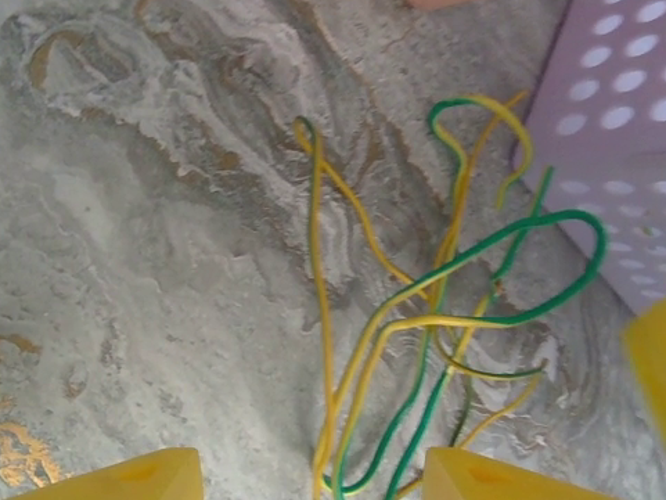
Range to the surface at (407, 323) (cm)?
roughly 17.6 cm

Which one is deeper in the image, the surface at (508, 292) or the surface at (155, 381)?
the surface at (508, 292)

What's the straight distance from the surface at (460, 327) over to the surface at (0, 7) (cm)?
roughly 16.5 cm

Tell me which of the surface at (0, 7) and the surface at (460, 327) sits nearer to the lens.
the surface at (0, 7)

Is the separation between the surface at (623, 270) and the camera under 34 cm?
yep

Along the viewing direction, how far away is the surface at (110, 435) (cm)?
roughly 11.9 cm

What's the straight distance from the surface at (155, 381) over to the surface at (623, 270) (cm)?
roughly 21.0 cm

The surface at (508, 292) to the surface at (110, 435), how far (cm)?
roughly 15.7 cm

